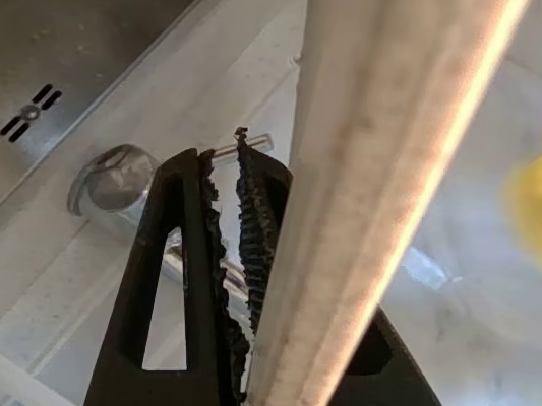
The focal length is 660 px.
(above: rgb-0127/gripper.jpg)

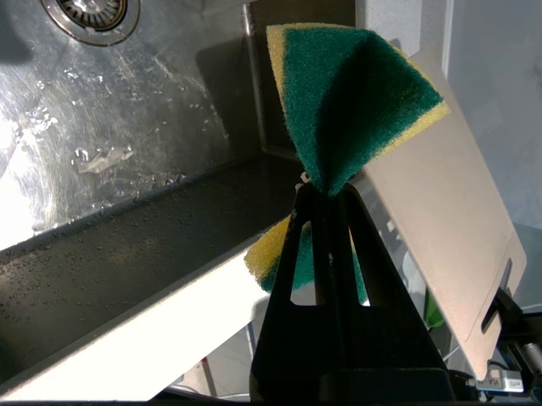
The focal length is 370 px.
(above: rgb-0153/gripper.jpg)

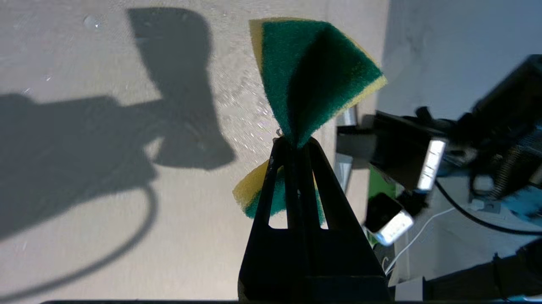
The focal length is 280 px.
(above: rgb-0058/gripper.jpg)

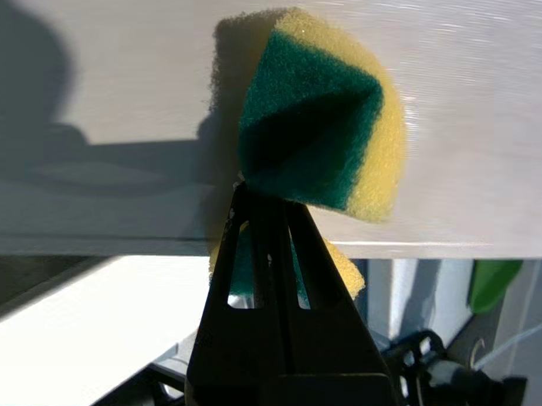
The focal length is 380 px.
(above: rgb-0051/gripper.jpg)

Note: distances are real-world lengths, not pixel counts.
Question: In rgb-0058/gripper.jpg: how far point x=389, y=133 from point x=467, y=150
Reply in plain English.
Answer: The actual distance between point x=389, y=133 and point x=467, y=150 is close to 3.3 inches.

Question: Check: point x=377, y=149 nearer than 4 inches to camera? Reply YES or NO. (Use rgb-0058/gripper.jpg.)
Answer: NO

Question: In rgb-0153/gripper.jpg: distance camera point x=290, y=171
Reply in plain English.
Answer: Point x=290, y=171 is at a depth of 23.8 inches.

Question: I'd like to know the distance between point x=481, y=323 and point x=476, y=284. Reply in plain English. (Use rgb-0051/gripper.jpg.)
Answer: A string stretched from point x=481, y=323 to point x=476, y=284 would measure 6.4 inches.

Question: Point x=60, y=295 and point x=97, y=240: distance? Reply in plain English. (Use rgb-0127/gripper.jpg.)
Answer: The estimated distance from point x=97, y=240 to point x=60, y=295 is 1.9 inches.

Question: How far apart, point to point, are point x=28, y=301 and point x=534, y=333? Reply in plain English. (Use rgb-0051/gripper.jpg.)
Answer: The estimated distance from point x=534, y=333 to point x=28, y=301 is 45.6 inches.

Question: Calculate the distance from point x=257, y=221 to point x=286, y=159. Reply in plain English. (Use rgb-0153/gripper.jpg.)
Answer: A string stretched from point x=257, y=221 to point x=286, y=159 would measure 8.1 inches.

